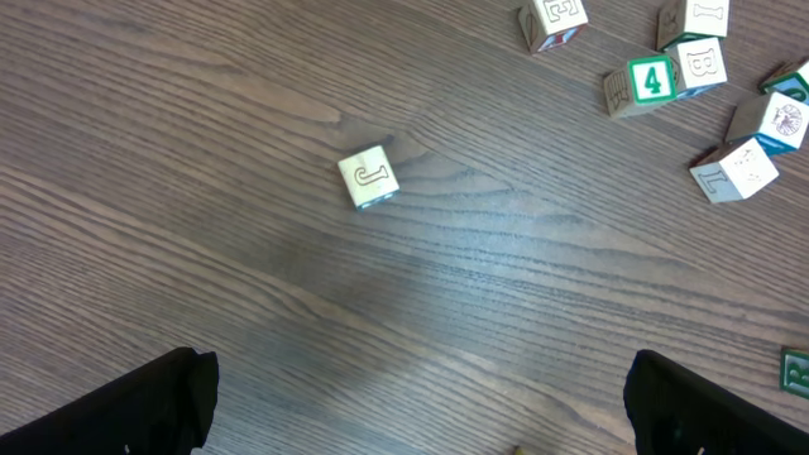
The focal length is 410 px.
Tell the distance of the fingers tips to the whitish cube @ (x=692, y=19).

312 mm

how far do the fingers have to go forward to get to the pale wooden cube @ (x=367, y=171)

174 mm

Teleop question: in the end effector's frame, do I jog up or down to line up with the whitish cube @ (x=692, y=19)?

Up

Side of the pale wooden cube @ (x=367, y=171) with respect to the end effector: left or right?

Left

